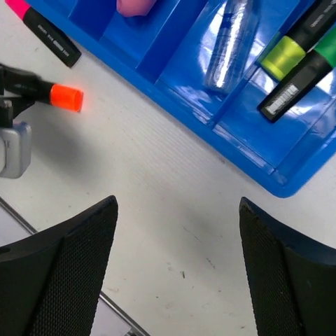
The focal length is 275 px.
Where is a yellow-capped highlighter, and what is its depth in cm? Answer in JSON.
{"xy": [294, 45], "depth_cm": 25.1}
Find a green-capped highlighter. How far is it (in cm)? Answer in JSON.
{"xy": [311, 66], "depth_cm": 25.2}
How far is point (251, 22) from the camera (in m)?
0.25
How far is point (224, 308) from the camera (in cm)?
34.0
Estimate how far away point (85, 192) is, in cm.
35.5
